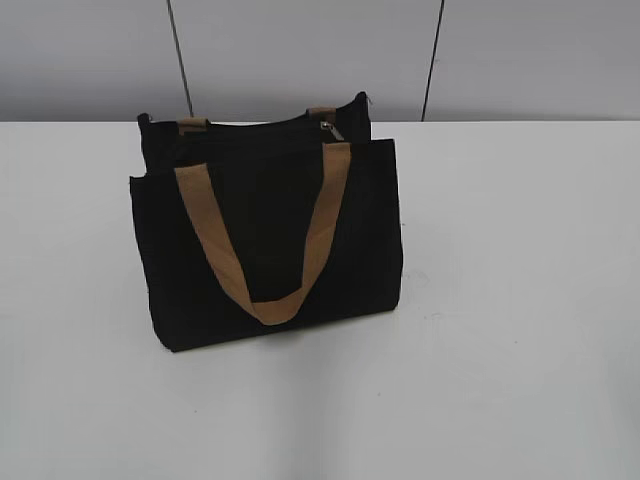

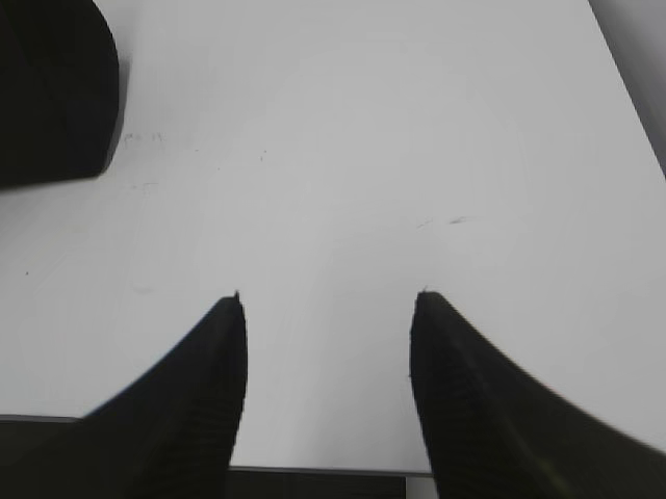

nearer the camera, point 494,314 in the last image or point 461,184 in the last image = point 494,314 in the last image
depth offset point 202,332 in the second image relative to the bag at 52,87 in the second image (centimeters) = -26.2
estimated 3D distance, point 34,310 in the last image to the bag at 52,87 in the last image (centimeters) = 15.5
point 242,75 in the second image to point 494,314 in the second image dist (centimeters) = 30.3
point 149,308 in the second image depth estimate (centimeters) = 35.4
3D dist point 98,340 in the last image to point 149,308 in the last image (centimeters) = 3.7
